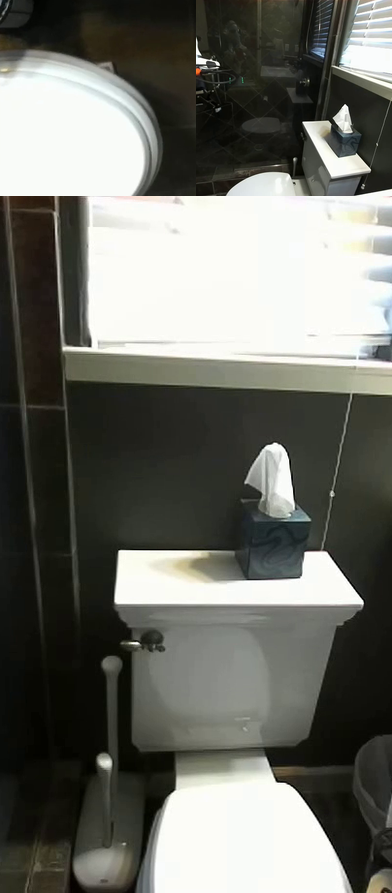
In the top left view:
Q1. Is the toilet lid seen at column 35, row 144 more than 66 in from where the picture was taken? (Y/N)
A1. N.

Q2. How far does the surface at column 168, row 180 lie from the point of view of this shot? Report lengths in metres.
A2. 1.215 m.

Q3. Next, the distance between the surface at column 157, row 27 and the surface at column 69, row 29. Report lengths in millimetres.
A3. 200 mm.

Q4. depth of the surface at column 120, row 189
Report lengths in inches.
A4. 32.4 in.

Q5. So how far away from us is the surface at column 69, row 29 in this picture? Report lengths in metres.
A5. 1.182 m.

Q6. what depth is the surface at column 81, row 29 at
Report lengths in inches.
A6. 46.5 in.

